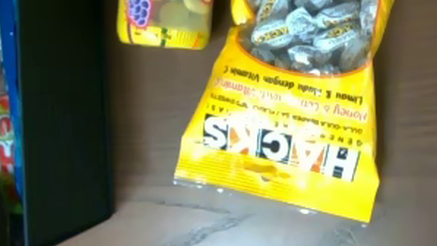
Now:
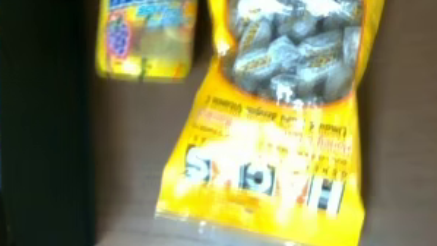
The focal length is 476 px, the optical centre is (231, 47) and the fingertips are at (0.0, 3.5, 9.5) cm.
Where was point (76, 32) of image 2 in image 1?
[96, 6]
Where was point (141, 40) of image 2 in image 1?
[160, 11]
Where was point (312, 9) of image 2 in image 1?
out of view
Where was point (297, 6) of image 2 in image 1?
out of view
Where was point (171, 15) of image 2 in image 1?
out of view
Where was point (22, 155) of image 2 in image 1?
[42, 128]
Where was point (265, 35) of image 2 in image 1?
[282, 7]
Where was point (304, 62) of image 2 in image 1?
[321, 33]
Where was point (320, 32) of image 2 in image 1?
[337, 4]
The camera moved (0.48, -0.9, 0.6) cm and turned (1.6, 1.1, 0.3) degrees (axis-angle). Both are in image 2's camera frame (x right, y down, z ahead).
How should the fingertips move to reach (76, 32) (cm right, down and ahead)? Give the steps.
Same point in image 1: (96, 6)
Lens distortion: small
Without the rotation = (96, 6) rotated by (-1.6, -1.1, -0.3) degrees = (86, 20)
Disparity in y = 20 - 32 = -12 px
Pixels from centre = 20 - 47 = -27 px
Depth = (focal length * move down - pixels from centre * move ahead) / disparity = (476 * (-0.9) - (-27) * 0.6) / (-12) = (-428.4 - (-16.2)) / (-12) = -412.2 / (-12) = 34.4 cm
Right of the camera = (x - centre x) * depth / focal length = (76 - 231) * 34.4 / 476 = -11.2 cm
Down from the camera = (y - centre y) * depth / focal length = (32 - 47) * 34.4 / 476 = -1.1 cm
Offset = (right, down, depth) - fingertips = (-11.2, -1.1, 34.4) - (0.0, 3.5, 9.5) = (-11.2, -4.6, 24.9) cm
Would closing now pinch that exact spot? no
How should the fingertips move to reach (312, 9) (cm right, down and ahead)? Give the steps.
Same point in image 1: out of view, so can't triangulate
Depth ≈ 25.7 cm
Right of the camera = (x - centre x) * depth / focal length = (312 - 231) * 25.7 / 476 = 4.4 cm
Down from the camera = (y - centre y) * depth / focal length = (9 - 47) * 25.7 / 476 = -2.1 cm
Offset = (right, down, depth) - fingertips = (4.4, -2.1, 25.7) - (0.0, 3.5, 9.5) = (4.4, -5.6, 16.2) cm
Would closing now pinch that exact spot? no
